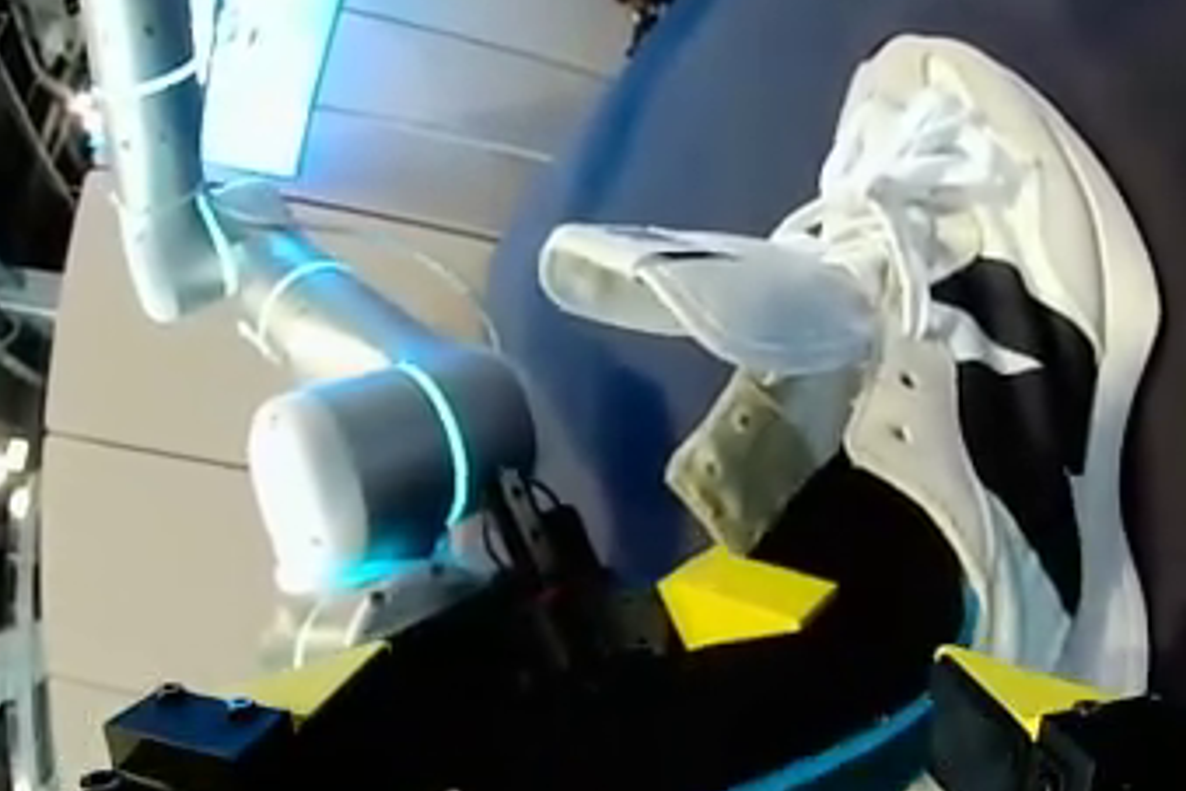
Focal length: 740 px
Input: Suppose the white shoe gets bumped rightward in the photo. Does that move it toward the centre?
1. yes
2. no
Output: 2
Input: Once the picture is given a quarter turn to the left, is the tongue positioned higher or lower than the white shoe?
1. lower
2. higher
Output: 1
